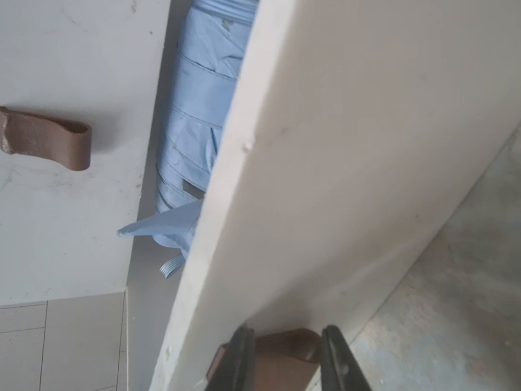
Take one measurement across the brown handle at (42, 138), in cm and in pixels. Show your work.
True size ≈ 1.9 cm
Edge pixels: (39, 156), (46, 116)
Apparent size = √((46 − 39)² + (156 − 116)²) = 41 px
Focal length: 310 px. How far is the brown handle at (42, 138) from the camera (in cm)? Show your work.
Depth = focal length × true size ÷ apparent size = 310 × 1.9 ÷ 41 = 14.4 cm
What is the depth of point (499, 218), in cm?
8.8
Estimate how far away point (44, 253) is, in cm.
18.6
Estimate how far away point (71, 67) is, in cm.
13.9
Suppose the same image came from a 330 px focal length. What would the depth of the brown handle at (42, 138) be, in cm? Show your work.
Depth = focal length × true size ÷ apparent size = 330 × 1.9 ÷ 41 = 15.3 cm
